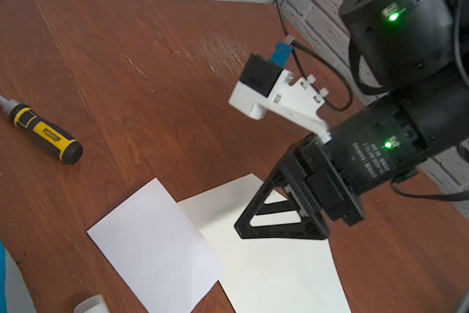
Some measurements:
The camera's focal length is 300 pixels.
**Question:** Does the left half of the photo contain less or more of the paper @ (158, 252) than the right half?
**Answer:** more

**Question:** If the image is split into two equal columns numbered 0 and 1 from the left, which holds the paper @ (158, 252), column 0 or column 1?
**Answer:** column 0

